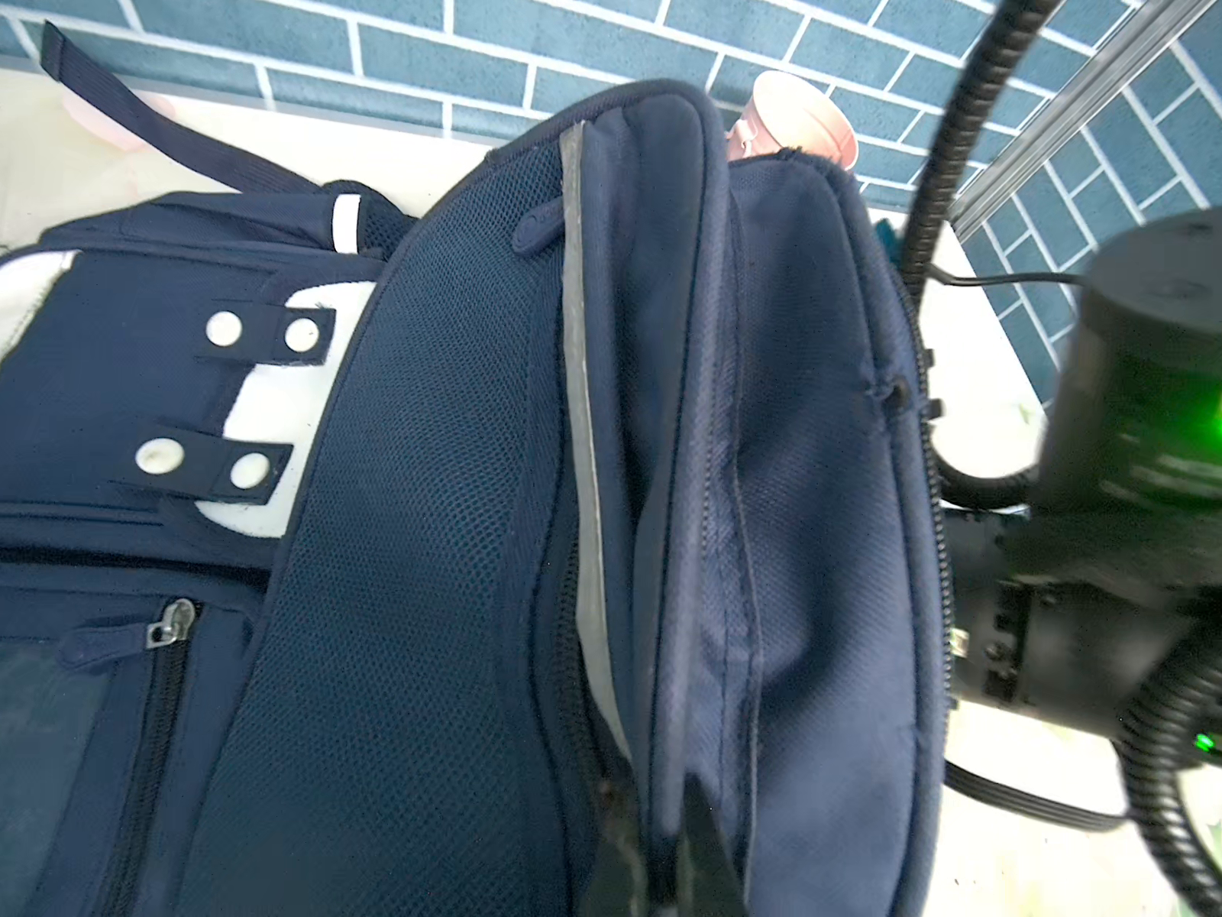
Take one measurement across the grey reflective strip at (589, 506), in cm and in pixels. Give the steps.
Real span ~ 14.7 cm
Edge pixels: (563, 133), (605, 721)
Apparent span = sqrt((605 - 563)**2 + (721 - 133)**2) = 589 px
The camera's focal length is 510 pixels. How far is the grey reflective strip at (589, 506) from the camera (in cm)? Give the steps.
Distance = focal length * real span / apparent span = 510 * 14.7 / 589 = 12.7 cm
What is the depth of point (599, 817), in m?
0.100
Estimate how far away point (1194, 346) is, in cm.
8.3
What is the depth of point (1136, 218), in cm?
56.0
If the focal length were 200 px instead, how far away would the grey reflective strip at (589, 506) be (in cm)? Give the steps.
Distance = focal length * real span / apparent span = 200 * 14.7 / 589 = 5.0 cm
